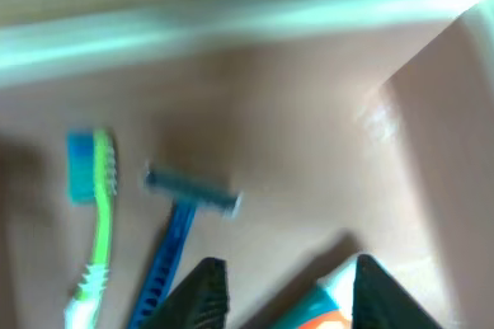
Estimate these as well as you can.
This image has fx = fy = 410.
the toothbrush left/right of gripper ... left
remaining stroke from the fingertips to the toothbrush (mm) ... 87
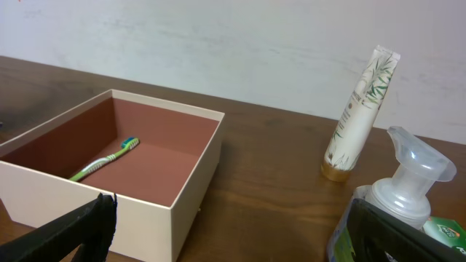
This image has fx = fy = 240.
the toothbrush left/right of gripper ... left
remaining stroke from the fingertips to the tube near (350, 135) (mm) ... 232
